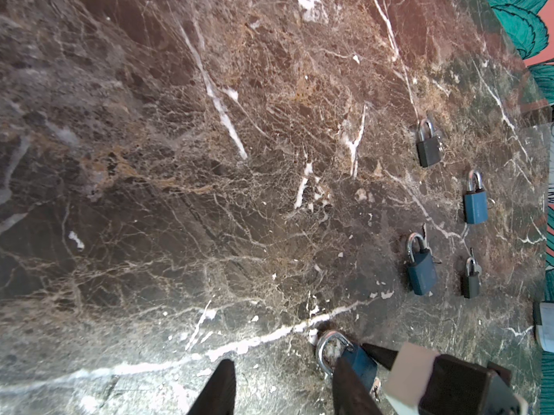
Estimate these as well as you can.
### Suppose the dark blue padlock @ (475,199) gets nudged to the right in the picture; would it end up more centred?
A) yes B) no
B

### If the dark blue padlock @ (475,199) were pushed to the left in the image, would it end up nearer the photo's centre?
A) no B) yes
B

